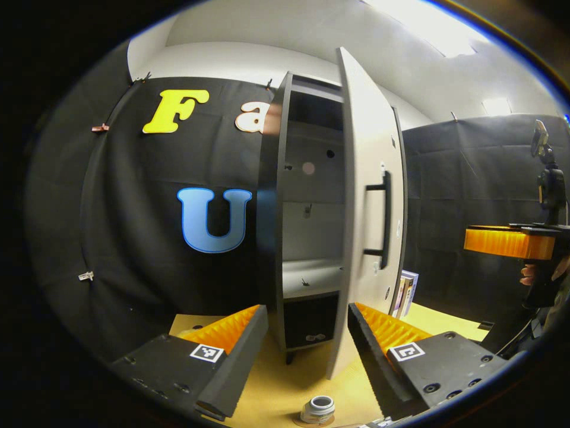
What's the camera's distance to the spot at column 233, row 93?
~80.5 cm
Is it the case that the spot at column 284, row 264 lies farther from the camera than the spot at column 423, row 276?
no
Which is at less depth: the spot at column 177, row 245 or the spot at column 420, row 184?
the spot at column 177, row 245
Find the distance between the spot at column 190, row 172 and the camera.
~73.4 cm
From the camera, how far is the spot at column 422, row 321?
~58.5 cm
